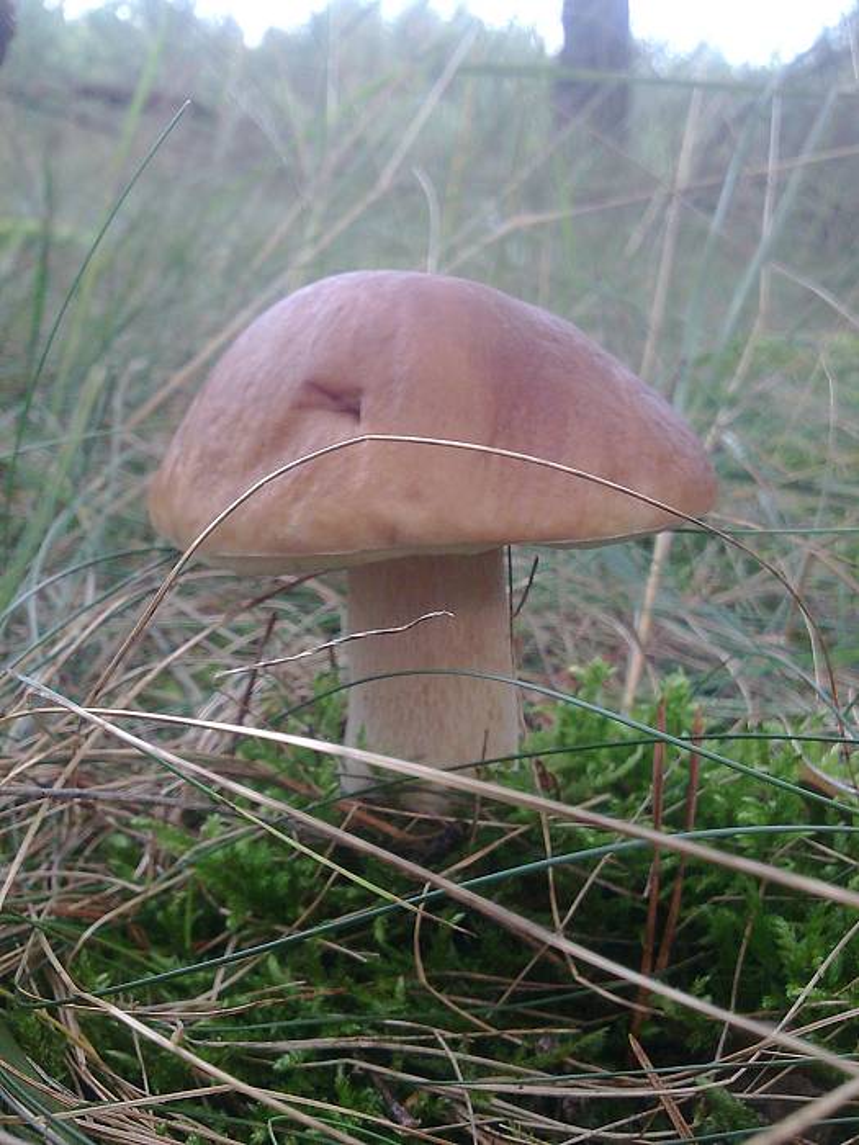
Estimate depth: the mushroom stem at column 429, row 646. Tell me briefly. The camera is separated from the mushroom stem at column 429, row 646 by 9.7 in.
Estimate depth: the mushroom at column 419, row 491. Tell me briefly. The camera is separated from the mushroom at column 419, row 491 by 7.9 in.
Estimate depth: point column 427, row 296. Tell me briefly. The camera is separated from point column 427, row 296 by 8.7 in.
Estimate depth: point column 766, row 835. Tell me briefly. The camera is separated from point column 766, row 835 by 9.1 in.
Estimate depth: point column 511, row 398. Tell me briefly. The camera is separated from point column 511, row 398 by 8.4 in.
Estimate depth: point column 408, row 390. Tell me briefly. The camera is separated from point column 408, row 390 by 8.3 in.
